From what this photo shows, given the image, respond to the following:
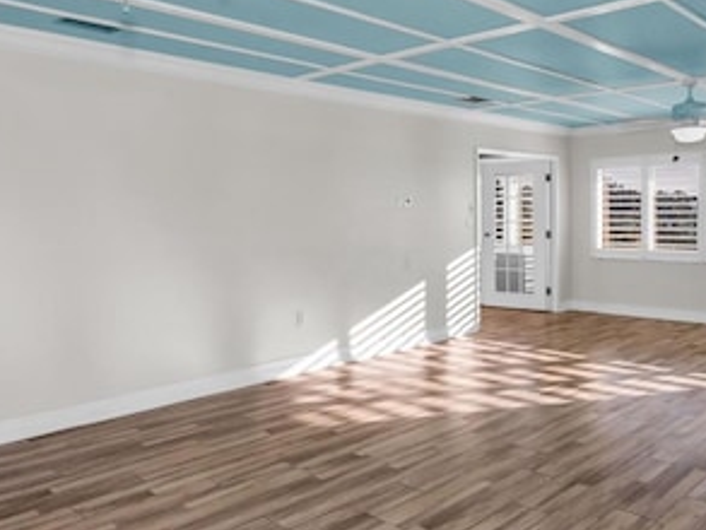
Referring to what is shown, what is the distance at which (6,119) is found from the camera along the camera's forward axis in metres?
4.09

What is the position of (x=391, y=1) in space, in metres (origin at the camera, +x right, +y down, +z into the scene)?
(0.20, -1.44, 3.51)

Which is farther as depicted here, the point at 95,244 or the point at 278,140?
the point at 278,140

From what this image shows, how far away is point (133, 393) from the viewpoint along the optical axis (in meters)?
4.85

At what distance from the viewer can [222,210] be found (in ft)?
17.4

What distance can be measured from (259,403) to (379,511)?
198 centimetres

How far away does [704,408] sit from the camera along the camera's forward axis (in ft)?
16.4

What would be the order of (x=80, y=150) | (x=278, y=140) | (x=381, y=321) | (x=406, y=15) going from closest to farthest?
(x=406, y=15) < (x=80, y=150) < (x=278, y=140) < (x=381, y=321)

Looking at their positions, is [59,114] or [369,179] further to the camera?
[369,179]

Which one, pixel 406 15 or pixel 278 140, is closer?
pixel 406 15

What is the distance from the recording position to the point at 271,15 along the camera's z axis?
12.4ft

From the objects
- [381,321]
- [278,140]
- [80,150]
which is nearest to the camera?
[80,150]

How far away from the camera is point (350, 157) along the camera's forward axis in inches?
250

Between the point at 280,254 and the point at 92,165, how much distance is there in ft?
6.02

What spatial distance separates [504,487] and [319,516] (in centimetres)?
102

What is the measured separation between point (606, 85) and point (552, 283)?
385 centimetres

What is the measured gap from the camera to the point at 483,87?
238 inches

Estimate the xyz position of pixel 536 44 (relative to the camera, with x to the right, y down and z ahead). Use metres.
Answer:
(1.23, -1.50, 4.43)

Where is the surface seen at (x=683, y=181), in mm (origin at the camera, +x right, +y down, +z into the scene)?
(4141, -1078, 8479)

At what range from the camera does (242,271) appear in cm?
548

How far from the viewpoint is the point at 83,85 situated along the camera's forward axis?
443 centimetres

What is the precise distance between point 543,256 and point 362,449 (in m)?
5.89

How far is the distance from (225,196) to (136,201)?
78cm
